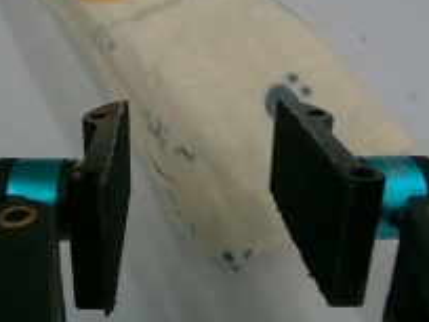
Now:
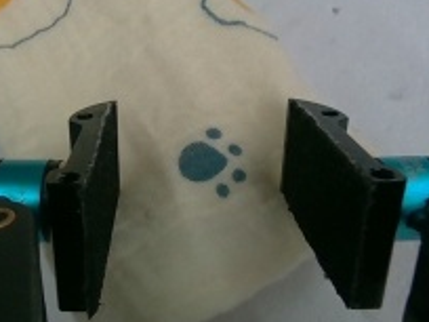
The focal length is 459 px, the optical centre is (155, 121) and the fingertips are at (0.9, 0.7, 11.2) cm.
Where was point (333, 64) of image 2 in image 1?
[362, 76]
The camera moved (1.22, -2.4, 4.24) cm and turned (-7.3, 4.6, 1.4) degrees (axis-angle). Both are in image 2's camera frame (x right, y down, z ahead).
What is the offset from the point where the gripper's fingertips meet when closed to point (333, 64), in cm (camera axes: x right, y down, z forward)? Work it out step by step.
In image 1: (362, 76)
Lens distortion: small
Corrected for the turn = (362, 76) rotated by (7.3, -4.6, -1.4) degrees = (321, 14)
Shift in y = 14 - 64 = -50 px
Pixels from centre = 14 - 121 = -107 px
Depth = (focal length * move down - pixels from centre * move ahead) / shift = (459 * (-2.4) - (-107) * 4.24) / (-50) = (-1101.6 - (-453.68)) / (-50) = -647.92 / (-50) = 13.0 cm
Right of the camera = (x - centre x) * depth / focal length = (333 - 155) * 13.0 / 459 = 5.0 cm
Down from the camera = (y - centre y) * depth / focal length = (64 - 121) * 13.0 / 459 = -1.6 cm
Offset = (right, down, depth) - fingertips = (5.0, -1.6, 13.0) - (0.9, 0.7, 11.2) = (4.1, -2.3, 1.8) cm
Between the fingers? no
